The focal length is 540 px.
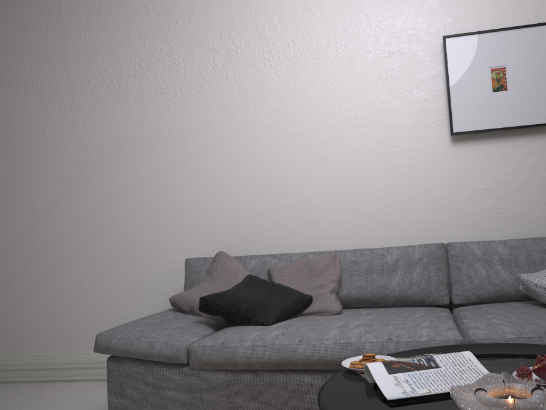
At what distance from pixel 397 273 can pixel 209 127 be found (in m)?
1.51

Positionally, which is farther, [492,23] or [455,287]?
[492,23]

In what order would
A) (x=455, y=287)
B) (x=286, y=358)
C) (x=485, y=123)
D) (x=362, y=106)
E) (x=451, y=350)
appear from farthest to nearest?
(x=362, y=106) > (x=485, y=123) > (x=455, y=287) > (x=286, y=358) > (x=451, y=350)

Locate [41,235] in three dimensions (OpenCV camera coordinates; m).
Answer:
(-1.55, 0.21, 3.74)

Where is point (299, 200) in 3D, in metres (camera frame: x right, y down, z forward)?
(0.17, -0.03, 3.31)

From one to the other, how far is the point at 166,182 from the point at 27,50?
137 centimetres

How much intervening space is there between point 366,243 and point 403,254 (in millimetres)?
420

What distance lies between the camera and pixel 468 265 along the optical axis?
107 inches

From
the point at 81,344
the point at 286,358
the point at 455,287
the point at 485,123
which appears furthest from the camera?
the point at 81,344

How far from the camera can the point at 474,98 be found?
3.01 metres

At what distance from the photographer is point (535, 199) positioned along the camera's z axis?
2.97 meters

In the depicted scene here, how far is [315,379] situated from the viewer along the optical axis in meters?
2.09

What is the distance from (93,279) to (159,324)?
131 cm

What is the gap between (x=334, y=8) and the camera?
3.29 meters

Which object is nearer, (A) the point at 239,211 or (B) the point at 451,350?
(B) the point at 451,350

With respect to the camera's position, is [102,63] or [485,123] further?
[102,63]

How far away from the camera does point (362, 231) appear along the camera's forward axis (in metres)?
3.21

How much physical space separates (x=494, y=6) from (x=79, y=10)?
266 cm

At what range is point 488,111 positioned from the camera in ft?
9.79

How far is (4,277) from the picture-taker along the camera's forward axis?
3801mm

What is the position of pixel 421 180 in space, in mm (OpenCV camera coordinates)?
(871, -145, 3130)

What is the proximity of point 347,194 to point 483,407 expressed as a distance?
7.12 ft

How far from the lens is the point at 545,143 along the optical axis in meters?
2.96
